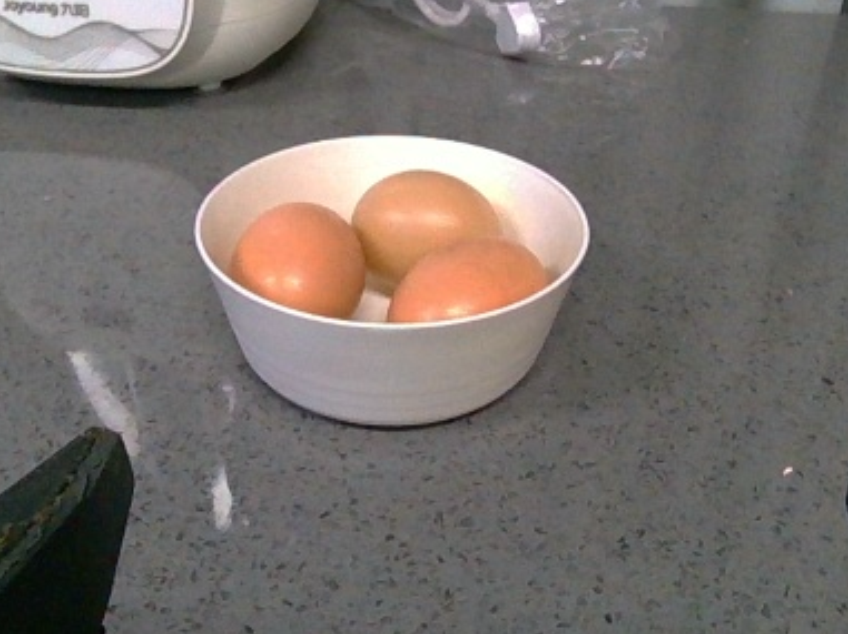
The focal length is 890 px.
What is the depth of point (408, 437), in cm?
25.6
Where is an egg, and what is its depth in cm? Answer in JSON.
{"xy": [299, 259], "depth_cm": 26.4}
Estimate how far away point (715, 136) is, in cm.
45.6
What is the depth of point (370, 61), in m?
0.548
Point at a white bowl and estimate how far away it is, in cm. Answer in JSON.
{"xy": [363, 370], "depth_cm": 23.4}
